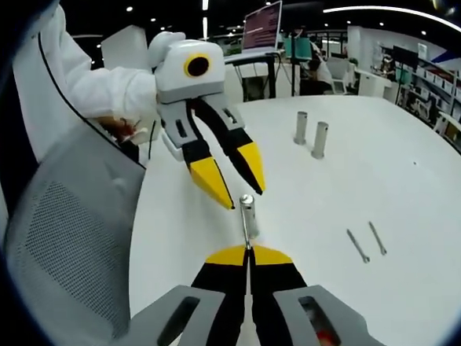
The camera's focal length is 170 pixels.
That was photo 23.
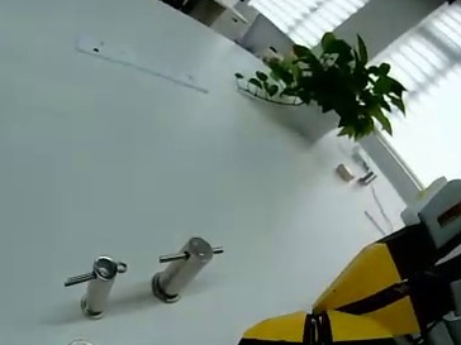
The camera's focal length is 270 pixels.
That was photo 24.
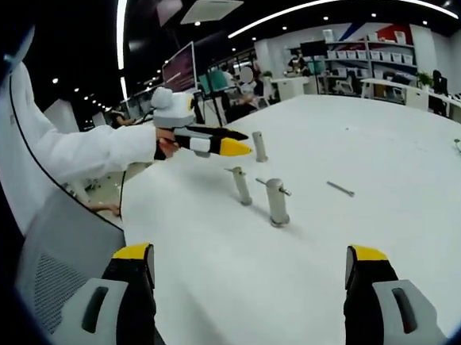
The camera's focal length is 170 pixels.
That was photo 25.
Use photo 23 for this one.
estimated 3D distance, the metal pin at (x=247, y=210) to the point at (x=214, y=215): 0.079 m
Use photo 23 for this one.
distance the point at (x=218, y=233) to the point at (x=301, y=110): 0.434 m
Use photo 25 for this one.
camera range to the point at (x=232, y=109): 2.360 m
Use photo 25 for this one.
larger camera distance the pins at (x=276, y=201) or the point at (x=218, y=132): the point at (x=218, y=132)
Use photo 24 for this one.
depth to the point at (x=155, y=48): 0.522 m
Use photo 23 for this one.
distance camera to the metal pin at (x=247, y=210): 0.148 m
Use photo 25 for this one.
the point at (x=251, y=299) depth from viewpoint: 0.133 m
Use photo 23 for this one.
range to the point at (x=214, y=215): 0.215 m
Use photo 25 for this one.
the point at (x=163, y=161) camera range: 0.553 m
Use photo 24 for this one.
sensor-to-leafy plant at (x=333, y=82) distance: 0.726 m
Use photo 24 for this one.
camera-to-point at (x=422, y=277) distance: 0.097 m
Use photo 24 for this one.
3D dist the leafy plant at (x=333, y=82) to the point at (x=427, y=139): 1.776 m
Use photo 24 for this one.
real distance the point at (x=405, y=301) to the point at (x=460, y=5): 3.224 m
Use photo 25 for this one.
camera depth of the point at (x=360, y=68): 2.933 m
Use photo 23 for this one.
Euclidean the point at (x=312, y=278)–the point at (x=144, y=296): 0.185 m
